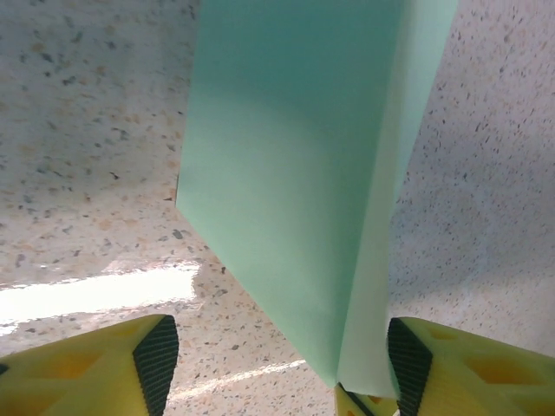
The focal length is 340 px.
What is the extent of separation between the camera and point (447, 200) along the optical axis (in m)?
0.225

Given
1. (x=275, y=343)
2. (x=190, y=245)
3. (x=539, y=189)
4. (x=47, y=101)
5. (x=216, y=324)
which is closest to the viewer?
(x=47, y=101)

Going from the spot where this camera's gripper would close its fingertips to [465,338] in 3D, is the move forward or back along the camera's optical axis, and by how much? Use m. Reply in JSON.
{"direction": "back", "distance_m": 0.019}

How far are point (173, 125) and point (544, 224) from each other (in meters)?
0.342

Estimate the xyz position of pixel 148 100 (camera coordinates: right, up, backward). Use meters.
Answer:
(-0.046, 0.038, -0.120)

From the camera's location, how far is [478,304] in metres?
0.297

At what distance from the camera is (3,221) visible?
0.363ft

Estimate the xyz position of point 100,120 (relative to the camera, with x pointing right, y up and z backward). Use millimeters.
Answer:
(-61, 30, -114)

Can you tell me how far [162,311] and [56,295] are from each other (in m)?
0.042

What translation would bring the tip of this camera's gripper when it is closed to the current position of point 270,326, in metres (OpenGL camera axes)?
(-0.005, -0.031, -0.091)

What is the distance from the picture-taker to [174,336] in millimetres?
95

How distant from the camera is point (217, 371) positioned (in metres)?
0.176

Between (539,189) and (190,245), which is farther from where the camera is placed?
(539,189)

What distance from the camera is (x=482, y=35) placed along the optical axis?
19.0cm

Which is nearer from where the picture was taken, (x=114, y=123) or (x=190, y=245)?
(x=114, y=123)

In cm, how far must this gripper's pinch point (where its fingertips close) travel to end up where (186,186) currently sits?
7.0

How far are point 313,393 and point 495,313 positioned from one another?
21.1 cm

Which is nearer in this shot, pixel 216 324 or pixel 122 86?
pixel 122 86

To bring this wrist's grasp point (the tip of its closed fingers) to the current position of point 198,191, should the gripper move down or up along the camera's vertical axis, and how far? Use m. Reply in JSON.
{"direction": "up", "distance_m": 0.040}

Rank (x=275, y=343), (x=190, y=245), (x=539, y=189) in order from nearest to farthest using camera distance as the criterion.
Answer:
(x=190, y=245) → (x=275, y=343) → (x=539, y=189)

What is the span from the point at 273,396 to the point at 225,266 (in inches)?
4.04

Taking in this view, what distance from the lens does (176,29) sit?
0.382ft

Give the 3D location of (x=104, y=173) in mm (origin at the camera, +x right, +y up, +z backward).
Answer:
(-62, 12, -121)

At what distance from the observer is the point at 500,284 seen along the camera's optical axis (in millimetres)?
306

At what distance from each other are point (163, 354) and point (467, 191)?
0.223 metres

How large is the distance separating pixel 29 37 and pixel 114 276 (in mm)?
86

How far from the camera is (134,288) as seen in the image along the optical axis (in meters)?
0.140
